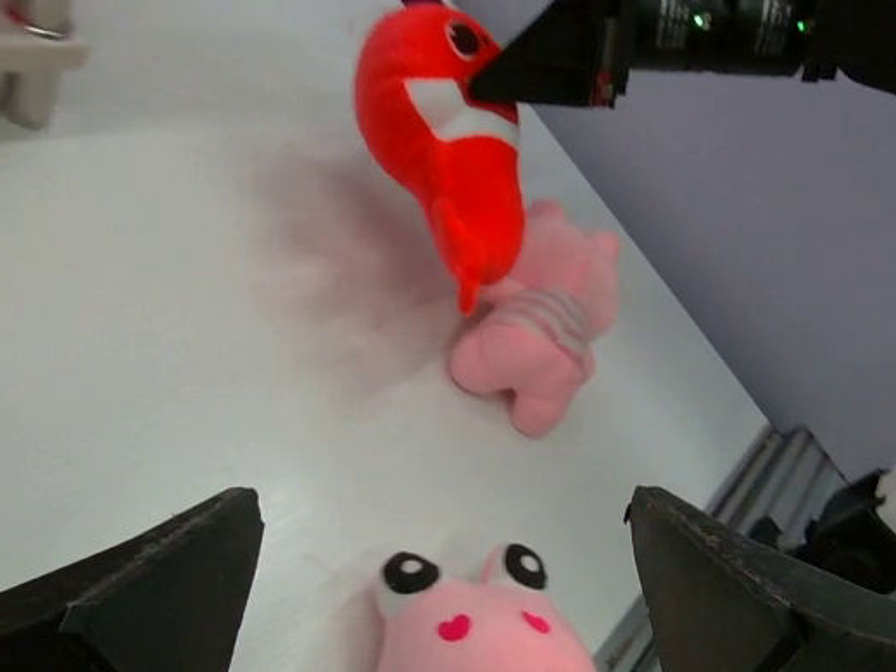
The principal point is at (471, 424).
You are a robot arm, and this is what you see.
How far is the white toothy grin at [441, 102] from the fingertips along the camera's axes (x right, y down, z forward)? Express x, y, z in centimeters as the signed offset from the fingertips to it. (-1.2, -21.2, 26.0)
